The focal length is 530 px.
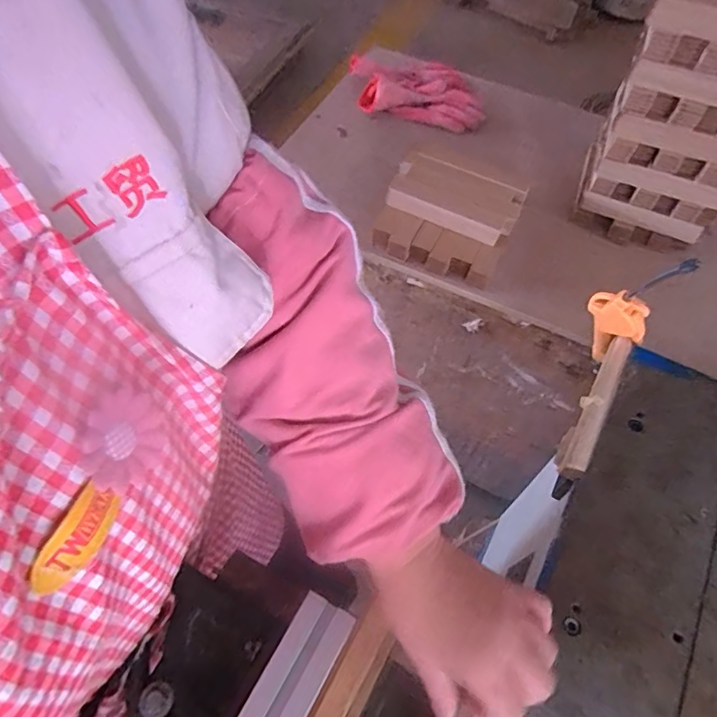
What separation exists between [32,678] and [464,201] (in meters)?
0.664

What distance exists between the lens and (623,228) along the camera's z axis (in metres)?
0.732

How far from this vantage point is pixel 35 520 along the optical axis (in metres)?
0.182

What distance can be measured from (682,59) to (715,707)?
616 millimetres

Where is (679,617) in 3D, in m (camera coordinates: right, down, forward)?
(0.255, 0.205, 0.410)

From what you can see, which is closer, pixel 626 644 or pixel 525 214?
pixel 626 644

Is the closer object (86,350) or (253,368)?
(86,350)

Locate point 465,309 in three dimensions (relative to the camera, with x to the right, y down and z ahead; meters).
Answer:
(0.150, -0.068, 0.732)

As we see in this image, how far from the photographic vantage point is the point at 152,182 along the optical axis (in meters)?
0.197

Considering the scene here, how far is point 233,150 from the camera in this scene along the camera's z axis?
25.3cm

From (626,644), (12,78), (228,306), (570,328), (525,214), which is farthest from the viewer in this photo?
(525,214)

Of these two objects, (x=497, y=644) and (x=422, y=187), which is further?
(x=422, y=187)

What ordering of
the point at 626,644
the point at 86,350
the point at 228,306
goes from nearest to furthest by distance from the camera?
the point at 86,350, the point at 228,306, the point at 626,644

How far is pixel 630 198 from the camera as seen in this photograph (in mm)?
688

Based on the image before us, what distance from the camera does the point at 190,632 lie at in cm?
39.6

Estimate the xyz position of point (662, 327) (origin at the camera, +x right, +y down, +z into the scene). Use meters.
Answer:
(0.437, -0.045, 0.745)

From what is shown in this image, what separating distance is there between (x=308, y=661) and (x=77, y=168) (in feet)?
1.097

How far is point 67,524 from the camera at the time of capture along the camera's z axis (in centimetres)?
18.6

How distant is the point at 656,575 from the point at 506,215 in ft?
1.486

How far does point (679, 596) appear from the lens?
418 millimetres

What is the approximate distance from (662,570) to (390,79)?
0.781 m

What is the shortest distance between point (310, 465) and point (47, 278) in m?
0.187

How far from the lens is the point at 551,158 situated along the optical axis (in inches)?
33.50
